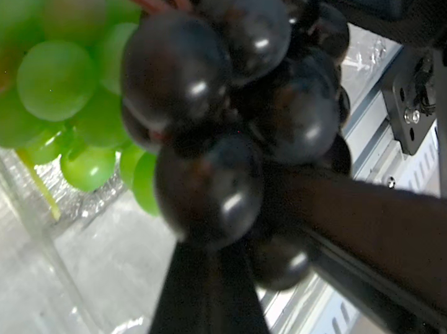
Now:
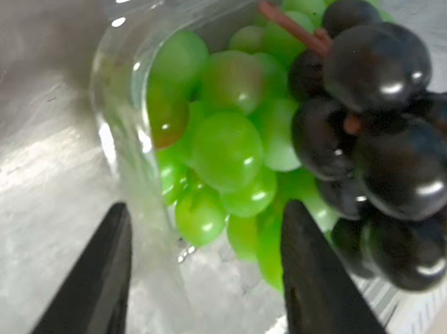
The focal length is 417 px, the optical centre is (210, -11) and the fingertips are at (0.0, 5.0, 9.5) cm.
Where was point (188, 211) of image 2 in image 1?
[69, 160]
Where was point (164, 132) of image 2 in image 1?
out of view
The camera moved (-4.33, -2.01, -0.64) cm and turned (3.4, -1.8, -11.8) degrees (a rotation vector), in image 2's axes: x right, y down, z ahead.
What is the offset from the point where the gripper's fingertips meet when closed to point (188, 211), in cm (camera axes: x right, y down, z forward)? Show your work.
Same point in image 1: (69, 160)
Lens distortion: small
With the camera's turn undone = (69, 160) rotated by (-3.4, 1.8, 11.8) degrees = (45, 155)
Parallax in x = 45 - 188 = -143 px
Pixels from centre = 45 - 210 = -165 px
Depth = (focal length * move right - pixels from centre * move ahead) / parallax = (417 * (-4.33) - (-165) * (-0.64)) / (-143) = (-1805.61 - 105.6) / (-143) = -1911.21 / (-143) = 13.4 cm
Right of the camera: about -0.7 cm
Down from the camera: about 6.7 cm
Offset = (right, down, depth) - fingertips = (-0.7, 6.7, 13.4) - (0.0, 5.0, 9.5) = (-0.7, 1.7, 3.9) cm
Between the fingers? no
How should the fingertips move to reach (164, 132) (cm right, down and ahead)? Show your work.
Same point in image 1: out of view, so can't triangulate
Estimated depth: about 12.2 cm
Right of the camera: about -1.3 cm
Down from the camera: about 3.9 cm
Offset = (right, down, depth) - fingertips = (-1.3, 3.9, 12.2) - (0.0, 5.0, 9.5) = (-1.3, -1.1, 2.7) cm
Between the fingers? no
